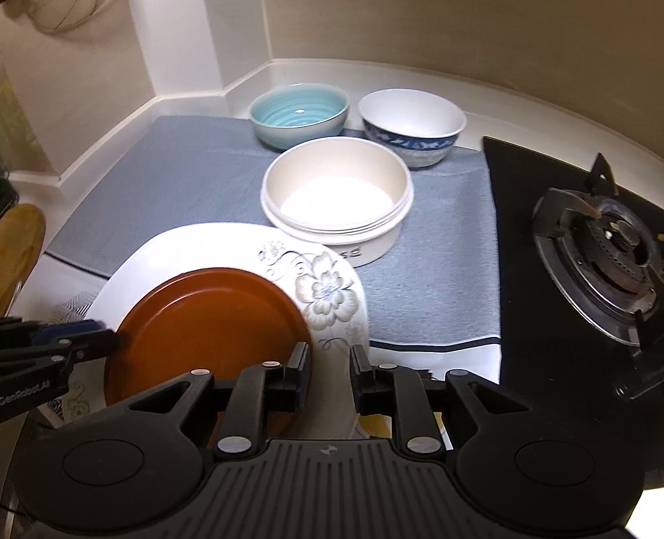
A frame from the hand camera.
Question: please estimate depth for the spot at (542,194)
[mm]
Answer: About 308 mm.

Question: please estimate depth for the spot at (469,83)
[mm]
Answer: About 396 mm.

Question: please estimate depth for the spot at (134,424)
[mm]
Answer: About 55 mm.

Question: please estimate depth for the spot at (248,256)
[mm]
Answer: About 238 mm.

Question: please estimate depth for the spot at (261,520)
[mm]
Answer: About 36 mm.

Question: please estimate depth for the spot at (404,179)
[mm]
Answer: About 249 mm.

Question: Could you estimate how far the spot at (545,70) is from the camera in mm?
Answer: About 332 mm.

